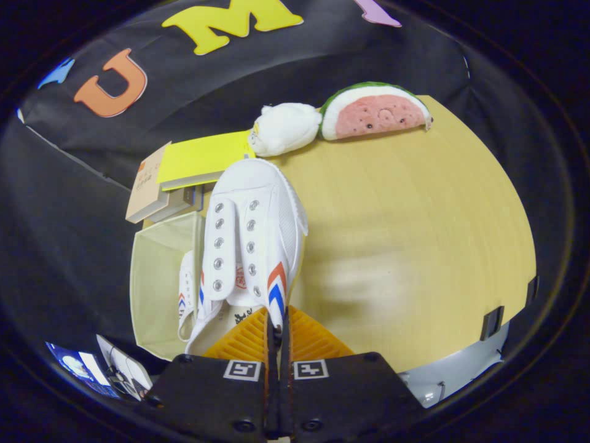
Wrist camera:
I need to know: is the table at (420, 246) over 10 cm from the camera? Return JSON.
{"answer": true}
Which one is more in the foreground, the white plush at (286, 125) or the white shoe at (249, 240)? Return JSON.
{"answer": "white shoe"}
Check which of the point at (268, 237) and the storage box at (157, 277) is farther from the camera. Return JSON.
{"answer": "storage box at (157, 277)"}
